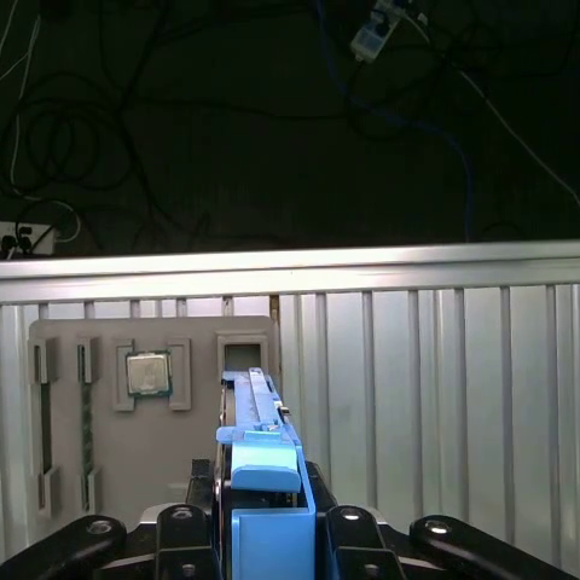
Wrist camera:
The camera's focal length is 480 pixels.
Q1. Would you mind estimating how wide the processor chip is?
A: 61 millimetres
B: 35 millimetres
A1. B: 35 millimetres

